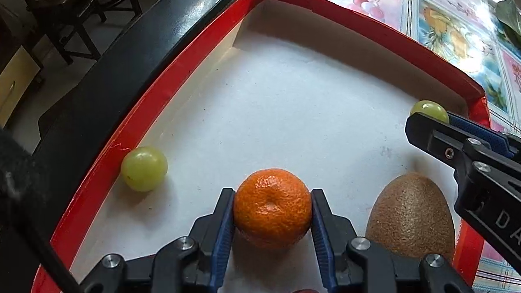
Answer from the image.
Q: Disregarding distance from the camera, which is smaller: the mandarin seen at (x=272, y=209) or the green grape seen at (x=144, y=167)?
A: the green grape
Q: in the frame, does the mandarin sit left or right of the green grape?
A: right
Q: Quick one: in the image, is the mandarin right of the brown kiwi or left of it?
A: left
